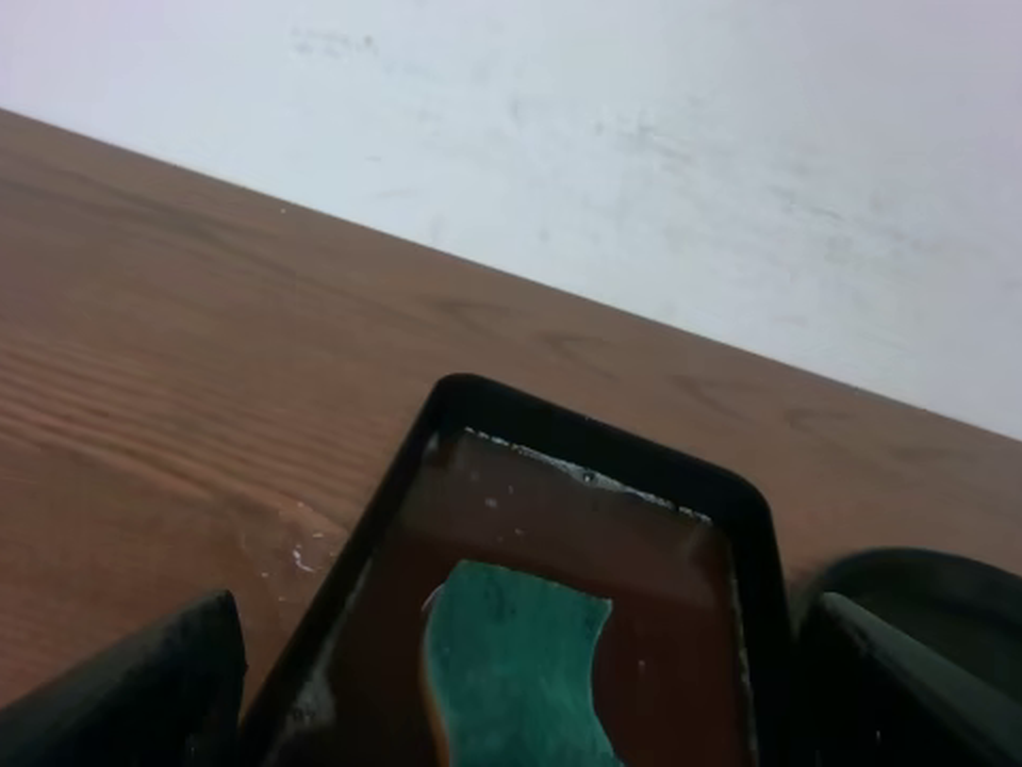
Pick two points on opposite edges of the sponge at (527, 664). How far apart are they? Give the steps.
Physical size ~ 6.2 cm
Edges: (426, 664), (592, 664)
Size in pixels = 592 - 426 = 166 px
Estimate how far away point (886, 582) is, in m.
0.386
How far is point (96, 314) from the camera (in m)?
0.377
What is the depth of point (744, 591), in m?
0.342
